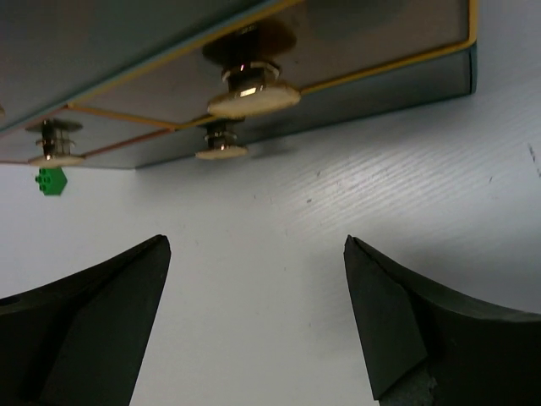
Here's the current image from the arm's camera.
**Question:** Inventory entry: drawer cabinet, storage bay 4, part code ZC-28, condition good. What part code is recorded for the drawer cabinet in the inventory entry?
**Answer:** ZC-28

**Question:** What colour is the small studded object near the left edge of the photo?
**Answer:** The small studded object is green.

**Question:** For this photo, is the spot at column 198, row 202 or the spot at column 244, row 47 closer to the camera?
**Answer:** spot at column 244, row 47

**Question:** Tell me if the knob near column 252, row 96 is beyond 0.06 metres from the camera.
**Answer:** yes

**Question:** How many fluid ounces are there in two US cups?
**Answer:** 16 US fluid ounces

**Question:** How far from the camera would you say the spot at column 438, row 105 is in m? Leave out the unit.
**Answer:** 0.208

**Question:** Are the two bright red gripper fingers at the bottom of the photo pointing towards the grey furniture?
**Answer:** The two gripper fingers at the bottom are black rather than bright red.

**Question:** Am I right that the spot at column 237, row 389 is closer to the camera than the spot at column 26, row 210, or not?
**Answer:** yes

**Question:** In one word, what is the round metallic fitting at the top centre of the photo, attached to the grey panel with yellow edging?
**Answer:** Knob

